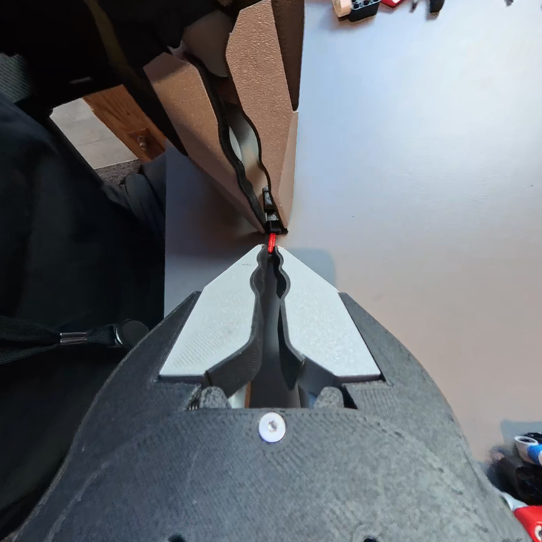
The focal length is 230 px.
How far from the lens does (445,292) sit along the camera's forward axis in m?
0.133

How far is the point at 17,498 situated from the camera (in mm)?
139

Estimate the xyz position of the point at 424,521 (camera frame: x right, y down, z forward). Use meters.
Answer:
(0.026, 0.042, 0.038)

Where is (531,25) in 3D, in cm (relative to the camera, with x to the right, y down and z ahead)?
(18.9, -17.8, 16.5)

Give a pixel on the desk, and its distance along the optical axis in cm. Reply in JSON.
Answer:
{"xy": [410, 146], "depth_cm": 15.8}

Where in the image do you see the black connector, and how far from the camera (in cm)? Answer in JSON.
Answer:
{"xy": [271, 220], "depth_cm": 15.4}

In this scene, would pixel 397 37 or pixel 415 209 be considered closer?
pixel 415 209

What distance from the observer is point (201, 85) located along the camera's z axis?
0.361 ft

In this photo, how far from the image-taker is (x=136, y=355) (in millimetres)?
69

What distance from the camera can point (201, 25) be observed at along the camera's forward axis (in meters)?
0.109

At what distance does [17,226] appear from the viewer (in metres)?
0.139

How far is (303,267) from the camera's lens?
4.43 inches

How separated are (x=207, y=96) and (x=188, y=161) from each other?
8.2 cm

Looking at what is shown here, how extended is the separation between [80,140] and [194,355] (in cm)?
170.4

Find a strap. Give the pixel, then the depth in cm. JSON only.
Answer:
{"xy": [44, 337], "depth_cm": 13.4}

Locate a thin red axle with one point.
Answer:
(271,241)

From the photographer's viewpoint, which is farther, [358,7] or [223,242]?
[358,7]

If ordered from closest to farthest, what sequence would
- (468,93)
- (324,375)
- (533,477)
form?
1. (324,375)
2. (533,477)
3. (468,93)

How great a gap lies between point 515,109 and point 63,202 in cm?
32.7

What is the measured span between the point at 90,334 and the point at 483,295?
249 mm

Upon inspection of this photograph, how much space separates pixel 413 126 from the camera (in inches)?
6.34
